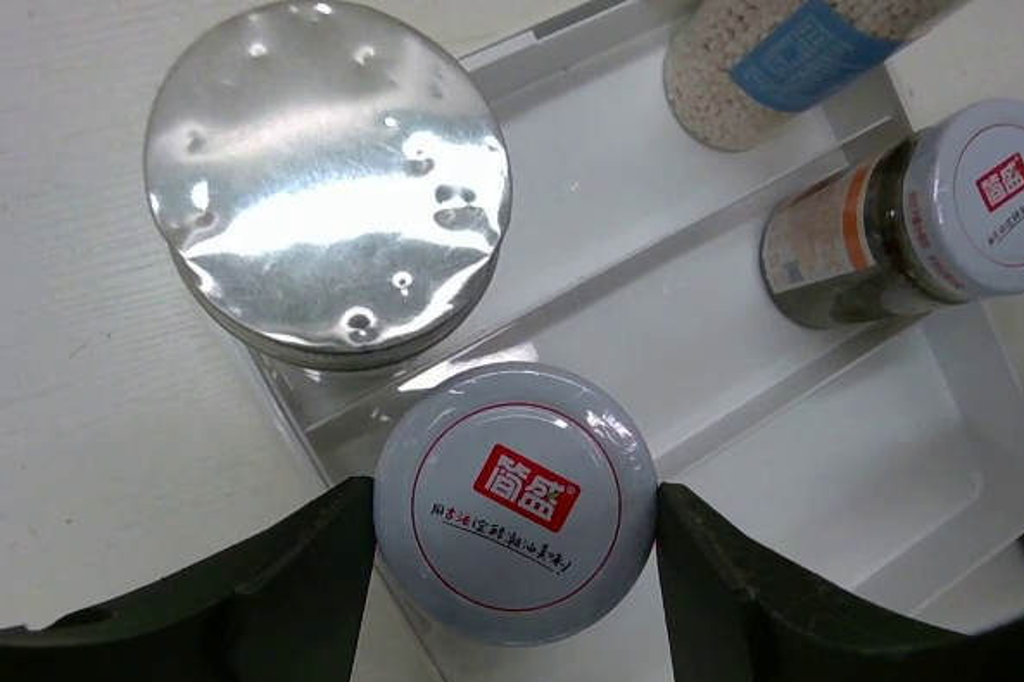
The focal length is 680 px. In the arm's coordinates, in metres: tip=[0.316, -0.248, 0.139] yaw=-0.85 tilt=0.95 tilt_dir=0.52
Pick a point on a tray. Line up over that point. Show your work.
Tray: at (876, 453)
Where the gripper would land: (515, 497)
Gap right in the image ≈ 0.197 m
Gap up in the image ≈ 0.007 m
Image right, in the arm's axes = (cos(yaw), sin(yaw)) = (cos(-0.85), sin(-0.85)) = (0.660, -0.751)
Image up, in the arm's axes = (-sin(yaw), cos(yaw)) = (0.751, 0.660)
Move = gap right × image right + gap up × image up = 0.197 × (0.660, -0.751) + 0.007 × (0.751, 0.660) = (0.135, -0.143) m
New position = tip + move = (0.316, -0.248) + (0.135, -0.143) = (0.451, -0.391) m
Distance to move = √(0.135² + (-0.143)²) = 0.197 m
Lined up before the move (within 0.02 m)? 0.197 ≥ 0.02, so no
